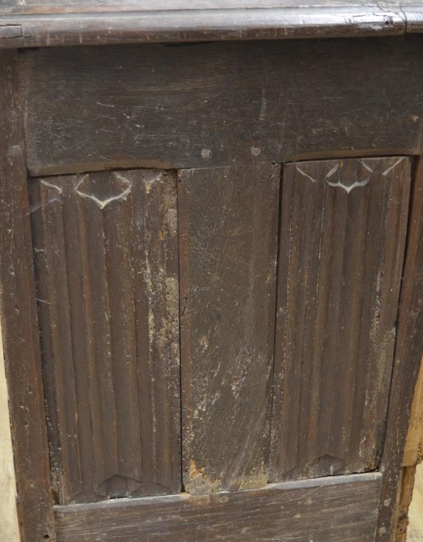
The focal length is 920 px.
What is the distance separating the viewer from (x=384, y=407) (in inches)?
49.6

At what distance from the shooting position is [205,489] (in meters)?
1.26

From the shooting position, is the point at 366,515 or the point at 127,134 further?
the point at 366,515

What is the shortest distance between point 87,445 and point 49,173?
1.26 ft

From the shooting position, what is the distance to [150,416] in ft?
3.95

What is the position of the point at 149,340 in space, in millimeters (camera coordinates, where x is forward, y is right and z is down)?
(1152, -78, 87)

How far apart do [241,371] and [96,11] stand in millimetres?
487

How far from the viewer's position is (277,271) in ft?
3.74

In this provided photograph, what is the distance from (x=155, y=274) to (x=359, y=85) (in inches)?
12.8

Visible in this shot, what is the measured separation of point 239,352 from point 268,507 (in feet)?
0.83

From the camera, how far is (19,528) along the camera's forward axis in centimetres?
135

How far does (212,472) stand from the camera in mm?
1251

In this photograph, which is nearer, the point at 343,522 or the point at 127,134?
the point at 127,134

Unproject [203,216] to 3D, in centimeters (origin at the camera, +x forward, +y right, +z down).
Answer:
(109, -1, -6)

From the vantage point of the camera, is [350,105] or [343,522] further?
[343,522]

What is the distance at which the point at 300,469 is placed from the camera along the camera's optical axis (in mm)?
1282

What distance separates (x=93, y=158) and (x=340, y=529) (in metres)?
0.66

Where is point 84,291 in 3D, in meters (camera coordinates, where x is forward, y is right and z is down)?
(1.10, -0.15, 0.03)

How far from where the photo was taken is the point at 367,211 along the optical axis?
1122 millimetres

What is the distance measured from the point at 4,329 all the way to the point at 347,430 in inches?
19.3

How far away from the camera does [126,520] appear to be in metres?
1.25
